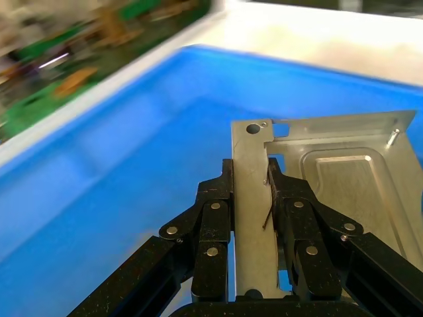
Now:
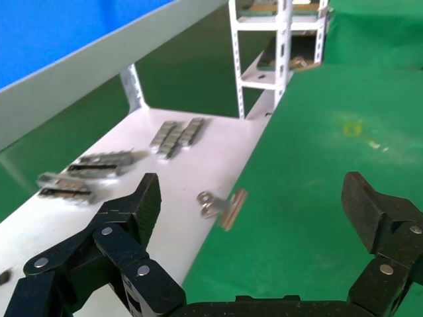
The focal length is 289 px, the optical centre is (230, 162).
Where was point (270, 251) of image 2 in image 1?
out of view
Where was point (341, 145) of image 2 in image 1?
out of view
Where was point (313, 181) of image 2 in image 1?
out of view
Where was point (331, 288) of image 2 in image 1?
out of view
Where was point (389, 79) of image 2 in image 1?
out of view
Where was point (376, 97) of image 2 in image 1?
out of view
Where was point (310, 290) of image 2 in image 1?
out of view
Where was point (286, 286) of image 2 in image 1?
out of view
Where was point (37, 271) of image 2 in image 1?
on the gripper
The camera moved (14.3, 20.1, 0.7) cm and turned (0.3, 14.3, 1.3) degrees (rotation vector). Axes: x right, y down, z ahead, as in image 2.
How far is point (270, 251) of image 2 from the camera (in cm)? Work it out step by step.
Same point in image 1: out of view, so can't triangulate
Estimated depth ~ 36.1 cm
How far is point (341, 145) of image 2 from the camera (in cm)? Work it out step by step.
Same point in image 1: out of view, so can't triangulate
Estimated depth ~ 49.5 cm
